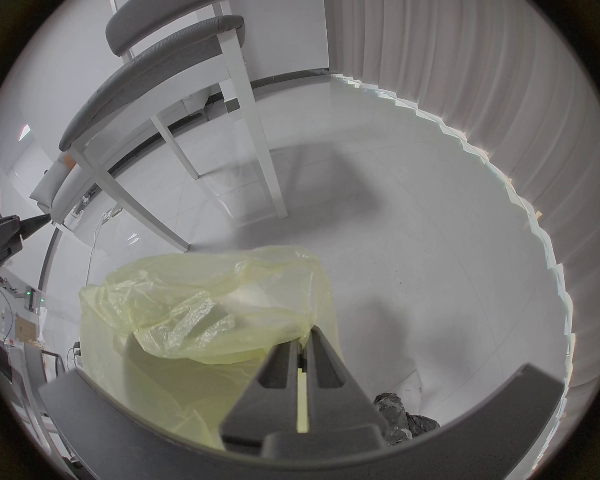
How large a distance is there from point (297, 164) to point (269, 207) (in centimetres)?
21.8

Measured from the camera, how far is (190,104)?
841 mm

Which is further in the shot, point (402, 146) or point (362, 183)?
point (402, 146)

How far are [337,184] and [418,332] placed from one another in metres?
0.462

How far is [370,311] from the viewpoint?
1.051ft

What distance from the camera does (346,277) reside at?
363 mm

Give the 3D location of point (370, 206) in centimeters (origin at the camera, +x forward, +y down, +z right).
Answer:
(44.9, -9.7, 20.3)

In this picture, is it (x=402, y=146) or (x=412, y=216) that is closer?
(x=412, y=216)

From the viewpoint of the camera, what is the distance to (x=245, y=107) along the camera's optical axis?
0.687 ft

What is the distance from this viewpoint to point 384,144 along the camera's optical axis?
1.960ft

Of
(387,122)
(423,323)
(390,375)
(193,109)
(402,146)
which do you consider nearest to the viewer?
(390,375)

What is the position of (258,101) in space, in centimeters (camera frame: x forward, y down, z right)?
(110.5, -116.5, -34.5)

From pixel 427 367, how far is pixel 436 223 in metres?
0.382

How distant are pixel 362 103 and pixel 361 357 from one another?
1.340m

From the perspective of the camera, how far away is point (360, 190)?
0.482 meters

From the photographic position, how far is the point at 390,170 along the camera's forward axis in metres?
0.514

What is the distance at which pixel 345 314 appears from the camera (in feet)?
1.067

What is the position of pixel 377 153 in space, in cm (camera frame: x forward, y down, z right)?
(56.8, -34.4, 30.5)

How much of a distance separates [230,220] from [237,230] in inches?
2.18

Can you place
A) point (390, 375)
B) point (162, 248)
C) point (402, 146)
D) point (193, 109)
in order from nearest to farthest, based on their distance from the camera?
point (390, 375)
point (162, 248)
point (402, 146)
point (193, 109)

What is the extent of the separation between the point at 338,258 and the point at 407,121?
953 millimetres

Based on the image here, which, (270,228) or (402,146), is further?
(402,146)

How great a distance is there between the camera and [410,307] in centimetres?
30.7
